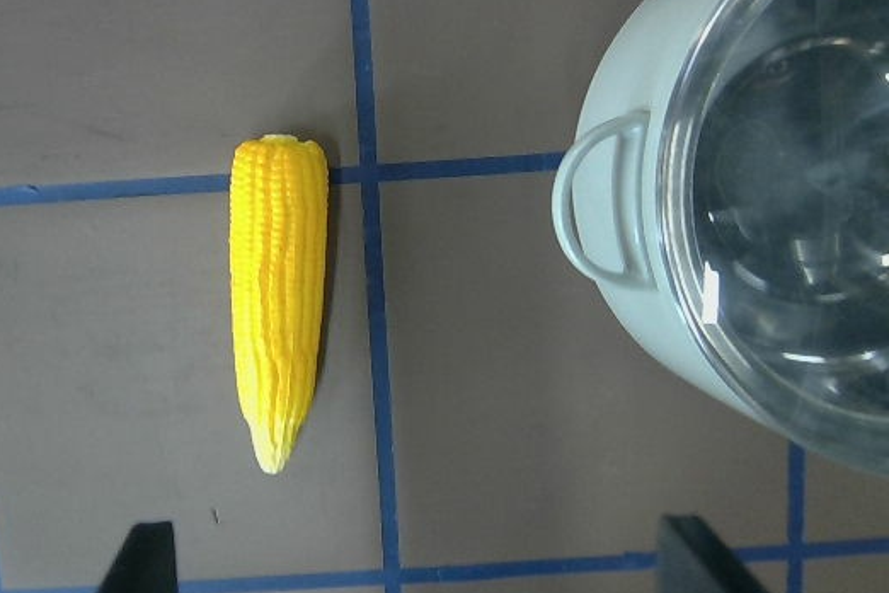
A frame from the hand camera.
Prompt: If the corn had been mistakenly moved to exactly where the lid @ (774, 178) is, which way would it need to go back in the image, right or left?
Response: Left.

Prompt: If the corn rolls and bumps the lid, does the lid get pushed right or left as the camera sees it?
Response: Right.

